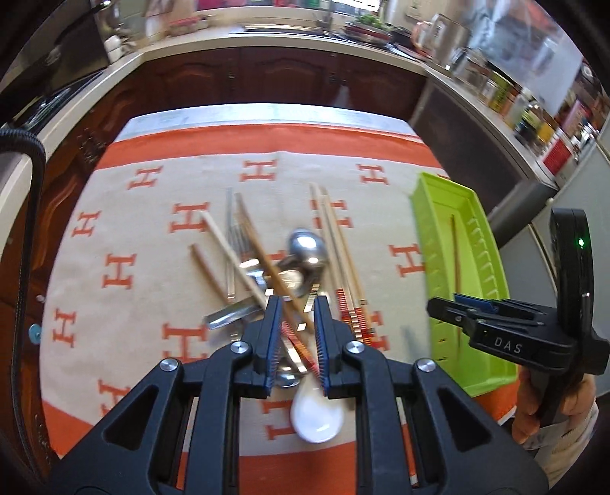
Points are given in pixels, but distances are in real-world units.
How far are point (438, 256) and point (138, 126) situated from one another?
1.878 ft

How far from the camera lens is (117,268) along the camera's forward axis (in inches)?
8.23

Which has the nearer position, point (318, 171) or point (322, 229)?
point (322, 229)

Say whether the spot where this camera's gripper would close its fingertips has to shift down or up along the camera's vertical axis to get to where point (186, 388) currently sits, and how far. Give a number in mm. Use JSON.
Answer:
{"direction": "down", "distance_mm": 17}

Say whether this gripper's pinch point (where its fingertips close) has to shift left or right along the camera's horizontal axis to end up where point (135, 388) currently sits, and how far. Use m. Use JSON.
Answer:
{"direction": "left", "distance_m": 0.053}

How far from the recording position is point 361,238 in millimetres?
276

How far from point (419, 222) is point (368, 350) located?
26.6 cm

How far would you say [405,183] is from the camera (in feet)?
1.140

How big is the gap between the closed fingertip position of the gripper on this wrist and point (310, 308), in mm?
95

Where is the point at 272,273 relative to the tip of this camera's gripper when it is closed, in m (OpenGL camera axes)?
(-0.025, 0.002, -0.090)

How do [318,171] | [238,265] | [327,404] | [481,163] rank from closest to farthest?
[327,404]
[238,265]
[318,171]
[481,163]

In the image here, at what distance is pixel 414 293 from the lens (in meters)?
0.244

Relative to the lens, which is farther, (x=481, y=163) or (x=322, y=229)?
(x=481, y=163)

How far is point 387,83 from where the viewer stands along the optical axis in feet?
2.460

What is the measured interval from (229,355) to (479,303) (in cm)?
22.1

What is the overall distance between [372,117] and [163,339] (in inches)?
22.29

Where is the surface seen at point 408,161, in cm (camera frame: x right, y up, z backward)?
(20.6, 14.4, -38.7)

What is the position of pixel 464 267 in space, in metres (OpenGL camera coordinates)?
(0.235, -0.040, -0.271)

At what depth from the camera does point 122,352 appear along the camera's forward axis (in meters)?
0.163

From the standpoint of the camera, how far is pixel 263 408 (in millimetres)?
164

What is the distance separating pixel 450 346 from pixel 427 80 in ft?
3.267

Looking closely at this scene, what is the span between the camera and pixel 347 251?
0.258 m

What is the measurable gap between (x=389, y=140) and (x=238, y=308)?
0.416 metres

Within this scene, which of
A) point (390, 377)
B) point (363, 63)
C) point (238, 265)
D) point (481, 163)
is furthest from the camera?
point (363, 63)

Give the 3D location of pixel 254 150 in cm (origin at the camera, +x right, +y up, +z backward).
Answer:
(-6.9, 13.6, -33.9)

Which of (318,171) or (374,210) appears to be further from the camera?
(318,171)

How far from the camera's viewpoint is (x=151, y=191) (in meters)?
0.273
